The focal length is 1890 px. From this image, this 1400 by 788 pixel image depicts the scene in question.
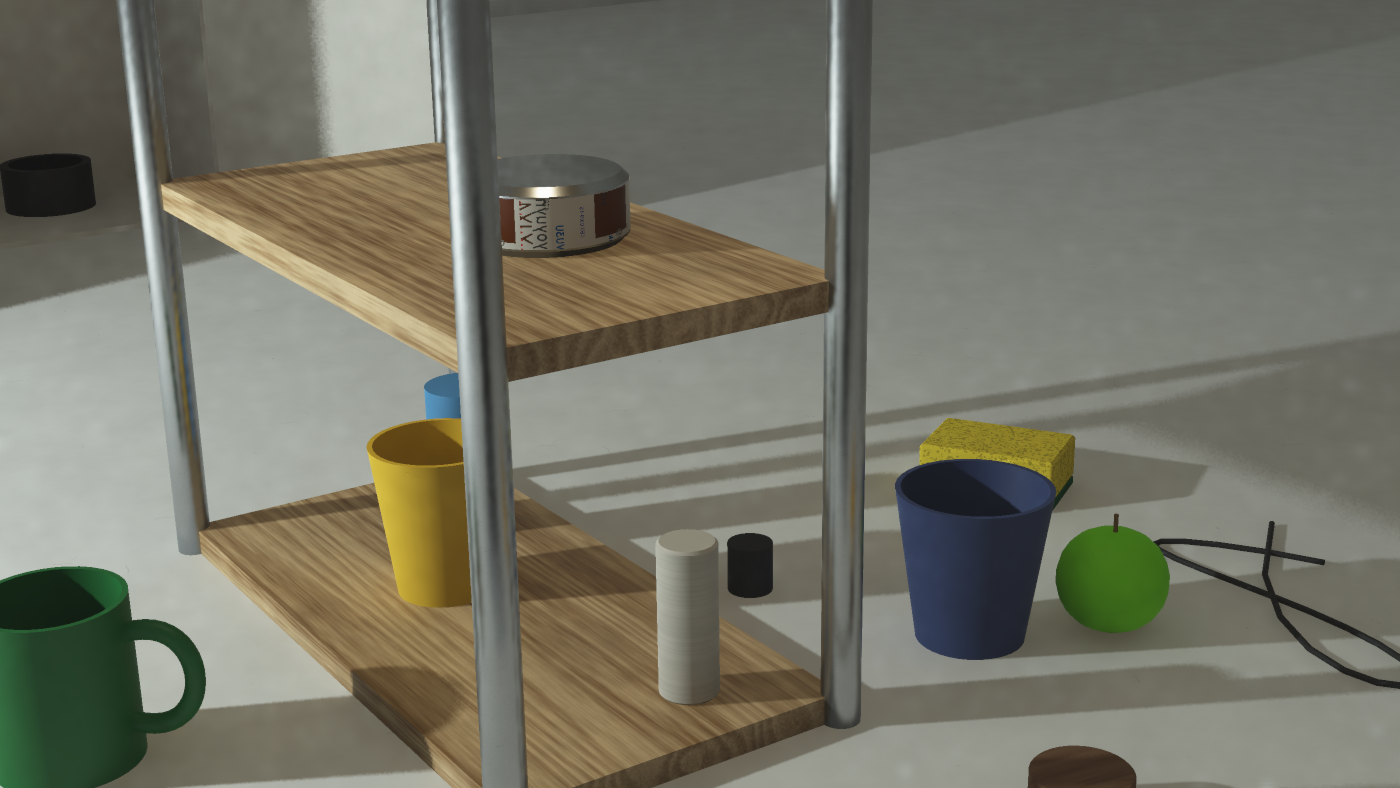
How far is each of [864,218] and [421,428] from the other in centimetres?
33.3

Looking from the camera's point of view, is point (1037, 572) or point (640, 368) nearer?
point (1037, 572)

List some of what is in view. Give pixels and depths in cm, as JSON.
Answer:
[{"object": "mug", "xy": [79, 679], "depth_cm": 88.1}, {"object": "cup", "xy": [424, 509], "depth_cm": 102.0}]

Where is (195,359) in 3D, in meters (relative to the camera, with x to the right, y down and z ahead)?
(-0.408, -0.028, 1.525)

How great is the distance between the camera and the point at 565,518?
1.204 m

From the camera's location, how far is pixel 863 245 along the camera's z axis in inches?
34.06

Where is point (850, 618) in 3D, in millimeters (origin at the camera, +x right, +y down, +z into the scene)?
(74, 110, 925)

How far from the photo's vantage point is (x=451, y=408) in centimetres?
111.4

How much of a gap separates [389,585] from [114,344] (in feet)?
1.964

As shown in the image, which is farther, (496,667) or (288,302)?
(288,302)

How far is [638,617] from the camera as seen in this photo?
1.033 m

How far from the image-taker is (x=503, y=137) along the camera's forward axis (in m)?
2.361

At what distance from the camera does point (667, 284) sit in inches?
34.26

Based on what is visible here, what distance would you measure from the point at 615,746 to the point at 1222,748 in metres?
0.296

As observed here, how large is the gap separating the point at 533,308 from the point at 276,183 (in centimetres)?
30.8

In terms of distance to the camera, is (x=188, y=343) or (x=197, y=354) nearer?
(x=188, y=343)

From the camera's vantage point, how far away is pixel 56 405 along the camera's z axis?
1.423 m

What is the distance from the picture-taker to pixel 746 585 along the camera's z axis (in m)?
1.087
